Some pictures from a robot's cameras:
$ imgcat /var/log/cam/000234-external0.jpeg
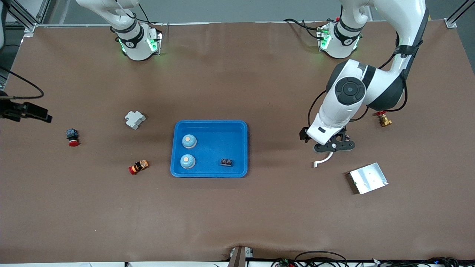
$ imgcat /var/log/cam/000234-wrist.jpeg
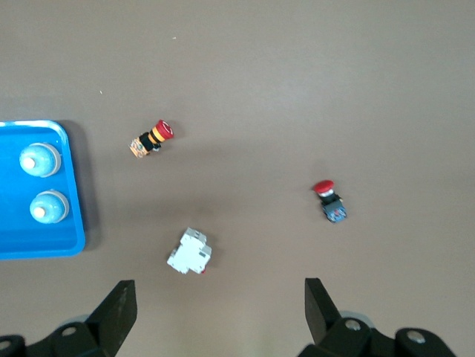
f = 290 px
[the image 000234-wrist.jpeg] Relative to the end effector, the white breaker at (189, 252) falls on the left.
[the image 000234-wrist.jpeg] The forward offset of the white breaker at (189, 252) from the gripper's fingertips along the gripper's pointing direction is 0.38 m.
